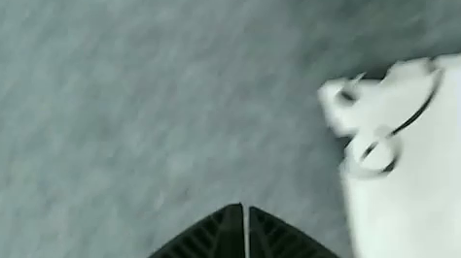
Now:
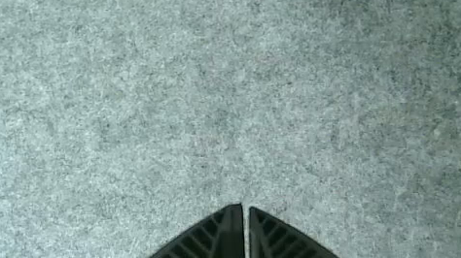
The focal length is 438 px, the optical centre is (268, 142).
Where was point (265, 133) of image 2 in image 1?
hidden
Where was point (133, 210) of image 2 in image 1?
out of view
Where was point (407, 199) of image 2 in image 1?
out of view
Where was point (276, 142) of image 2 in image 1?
hidden
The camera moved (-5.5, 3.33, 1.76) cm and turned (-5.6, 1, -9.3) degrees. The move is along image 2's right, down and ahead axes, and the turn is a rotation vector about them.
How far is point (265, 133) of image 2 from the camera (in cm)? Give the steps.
In image 1: hidden, so can't triangulate
Estimated depth ~ 25.4 cm
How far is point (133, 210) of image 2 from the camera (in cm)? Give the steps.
In image 1: out of view, so can't triangulate
Estimated depth ~ 26.7 cm
